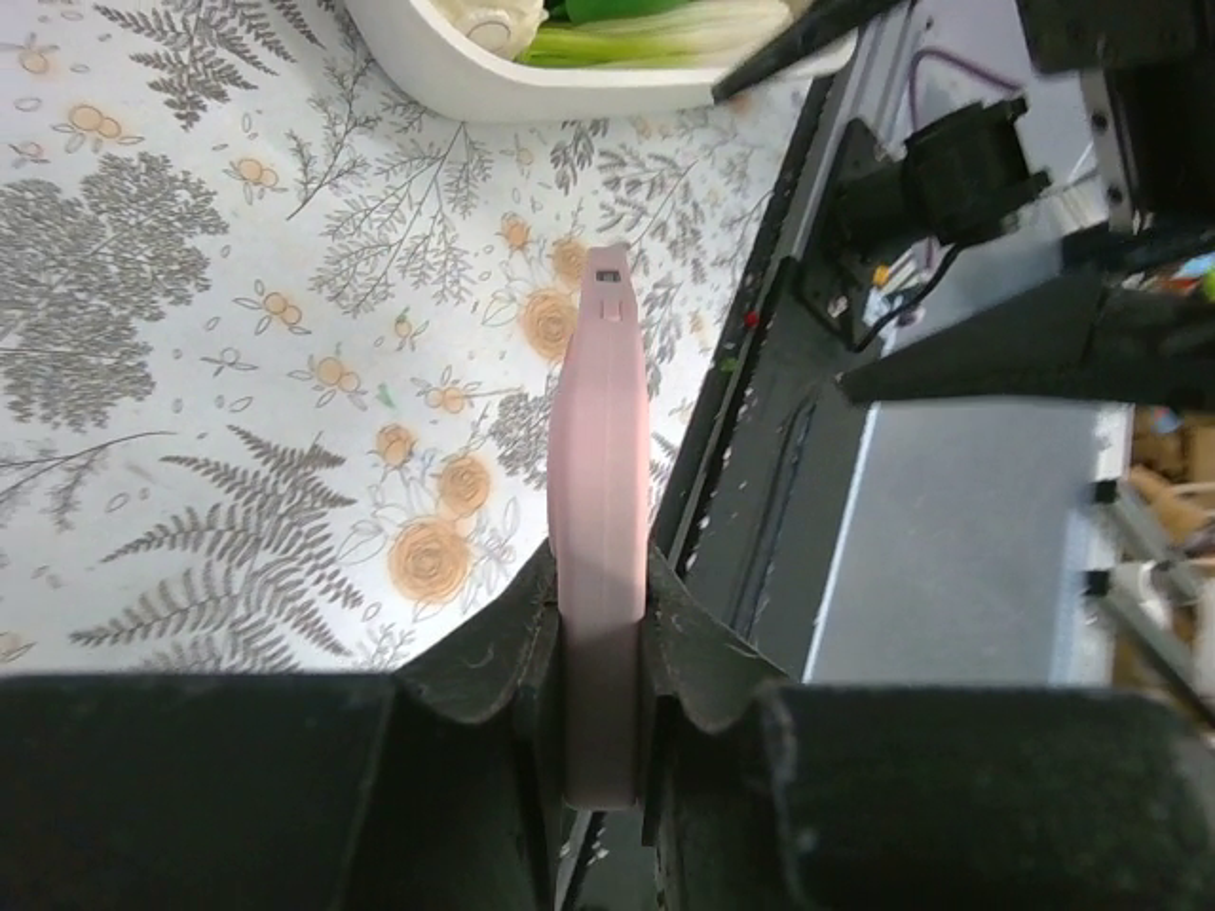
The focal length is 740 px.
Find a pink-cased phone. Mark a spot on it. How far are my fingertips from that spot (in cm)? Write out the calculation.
Where the fingertips would meet: at (600, 558), depth ≈ 14.9 cm
Pink-cased phone: at (600, 403), depth ≈ 10.0 cm
Forward = object depth − fingertip depth = 10.0 − 14.9 = -4.9 cm
Right of the fingertips ≈ 0.1 cm
Down from the fingertips ≈ -2.7 cm
Total distance = √(forward² + right² + down²) = √((-4.9)² + 0.1² + (-2.7)²) = 5.6 cm
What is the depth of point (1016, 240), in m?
0.78
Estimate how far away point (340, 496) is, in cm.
33.1
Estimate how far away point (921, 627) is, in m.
0.58
